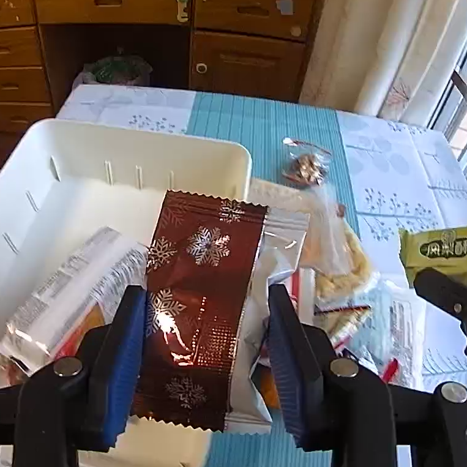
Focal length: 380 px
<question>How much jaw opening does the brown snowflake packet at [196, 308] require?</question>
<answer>Just about 2.8 cm.</answer>
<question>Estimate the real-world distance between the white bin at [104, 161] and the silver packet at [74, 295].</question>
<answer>18.3 cm or so.</answer>
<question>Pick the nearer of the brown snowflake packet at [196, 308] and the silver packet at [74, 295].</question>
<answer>The nearer one is the brown snowflake packet.</answer>
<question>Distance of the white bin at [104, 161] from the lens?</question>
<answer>The depth is 42.9 cm.</answer>
